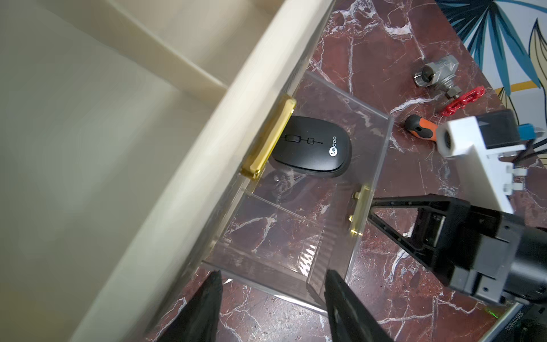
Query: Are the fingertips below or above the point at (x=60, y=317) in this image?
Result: above
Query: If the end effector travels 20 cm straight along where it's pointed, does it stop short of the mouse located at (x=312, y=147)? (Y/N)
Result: N
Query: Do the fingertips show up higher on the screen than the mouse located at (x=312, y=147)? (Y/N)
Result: N
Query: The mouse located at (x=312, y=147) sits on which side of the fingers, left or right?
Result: right
